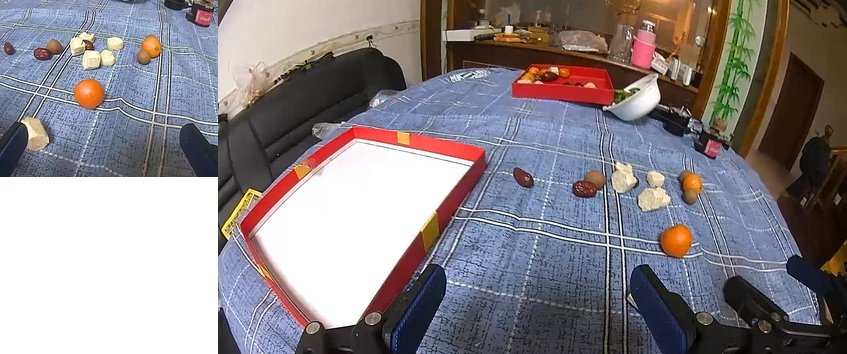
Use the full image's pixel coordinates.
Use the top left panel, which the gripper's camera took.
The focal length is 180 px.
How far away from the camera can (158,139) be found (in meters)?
0.189

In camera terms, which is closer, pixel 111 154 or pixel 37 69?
pixel 111 154

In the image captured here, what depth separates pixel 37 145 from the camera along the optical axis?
169 millimetres

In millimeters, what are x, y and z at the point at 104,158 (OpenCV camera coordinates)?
(-4, 69, 171)

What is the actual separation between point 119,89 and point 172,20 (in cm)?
25.4

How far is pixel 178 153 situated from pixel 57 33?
282mm

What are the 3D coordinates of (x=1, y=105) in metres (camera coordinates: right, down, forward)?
(-0.138, 0.024, 0.206)

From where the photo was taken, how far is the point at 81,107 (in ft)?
0.705

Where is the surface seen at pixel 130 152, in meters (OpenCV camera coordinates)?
(0.022, 0.065, 0.178)

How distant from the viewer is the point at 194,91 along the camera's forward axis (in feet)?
0.775

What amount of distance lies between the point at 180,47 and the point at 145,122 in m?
0.174

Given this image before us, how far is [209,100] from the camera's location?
227 millimetres

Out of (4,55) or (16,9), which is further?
(16,9)

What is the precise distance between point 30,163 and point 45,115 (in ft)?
0.204

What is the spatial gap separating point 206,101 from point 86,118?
0.162m

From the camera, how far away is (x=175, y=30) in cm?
33.3

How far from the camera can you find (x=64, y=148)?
6.95 inches

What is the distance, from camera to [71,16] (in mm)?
365

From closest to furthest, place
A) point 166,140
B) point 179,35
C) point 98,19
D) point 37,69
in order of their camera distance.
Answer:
point 166,140
point 37,69
point 179,35
point 98,19

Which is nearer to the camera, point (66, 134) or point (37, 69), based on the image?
point (66, 134)

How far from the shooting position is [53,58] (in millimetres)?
275

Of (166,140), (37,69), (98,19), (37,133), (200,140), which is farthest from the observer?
(98,19)

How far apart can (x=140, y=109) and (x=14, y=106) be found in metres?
0.156
